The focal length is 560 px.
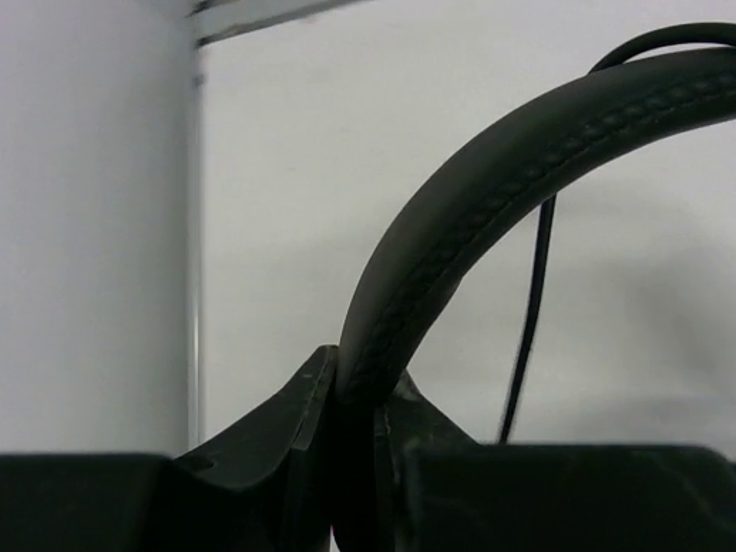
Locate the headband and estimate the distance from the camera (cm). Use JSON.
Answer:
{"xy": [489, 179], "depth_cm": 9.5}

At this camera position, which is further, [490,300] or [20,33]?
[20,33]

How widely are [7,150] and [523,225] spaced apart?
0.347 metres

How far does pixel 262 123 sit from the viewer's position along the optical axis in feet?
1.279

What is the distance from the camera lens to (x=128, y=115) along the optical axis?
1.569 feet

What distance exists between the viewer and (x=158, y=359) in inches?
19.30

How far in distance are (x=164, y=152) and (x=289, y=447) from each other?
18.85 inches

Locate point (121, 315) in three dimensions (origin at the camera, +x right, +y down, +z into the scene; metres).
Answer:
(-0.203, 0.033, 0.461)

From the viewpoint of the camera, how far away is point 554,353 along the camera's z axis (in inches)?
11.62

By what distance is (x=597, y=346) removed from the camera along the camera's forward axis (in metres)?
0.286

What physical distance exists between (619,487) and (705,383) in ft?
0.912

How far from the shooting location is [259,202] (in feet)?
1.270

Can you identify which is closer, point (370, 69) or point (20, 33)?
point (370, 69)

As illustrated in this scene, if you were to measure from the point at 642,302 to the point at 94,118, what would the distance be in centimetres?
42.0

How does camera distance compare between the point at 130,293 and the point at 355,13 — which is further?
the point at 130,293

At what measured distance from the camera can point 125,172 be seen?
0.472 metres

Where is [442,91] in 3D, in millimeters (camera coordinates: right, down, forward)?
(44, -109, 333)

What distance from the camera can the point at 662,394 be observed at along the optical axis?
27.1 cm
